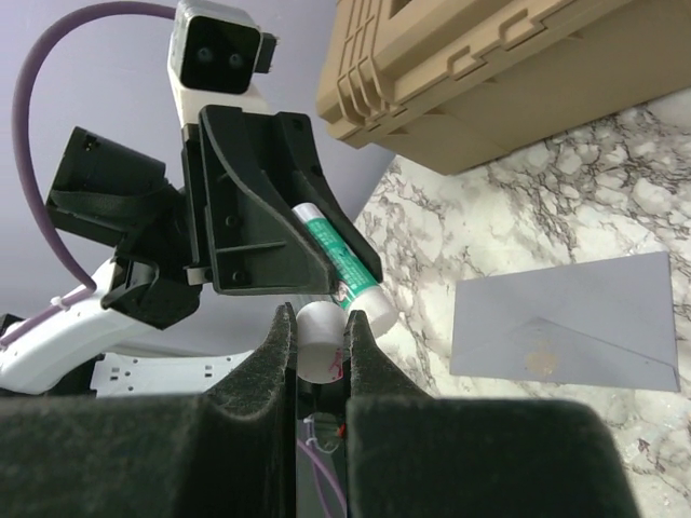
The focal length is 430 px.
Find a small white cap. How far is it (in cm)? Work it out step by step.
Location: (322, 318)
Endpoints: (321, 301), (321, 383)
Size in the image = 383 - 301 = 82 px
True size ≈ 2.8 cm
Depth = focal length · true size / size in the image = 430 · 2.8 / 82 = 14.7 cm
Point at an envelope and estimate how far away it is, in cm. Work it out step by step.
Location: (588, 323)
Endpoints: (565, 267), (565, 382)
Size in the image = 382 - 267 = 115 px
True size ≈ 10.9 cm
Depth = focal length · true size / size in the image = 430 · 10.9 / 115 = 40.8 cm
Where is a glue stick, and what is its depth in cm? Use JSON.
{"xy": [358, 294], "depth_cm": 17.6}
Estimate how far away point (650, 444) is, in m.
0.32
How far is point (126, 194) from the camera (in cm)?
27.4
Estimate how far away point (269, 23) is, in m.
0.58
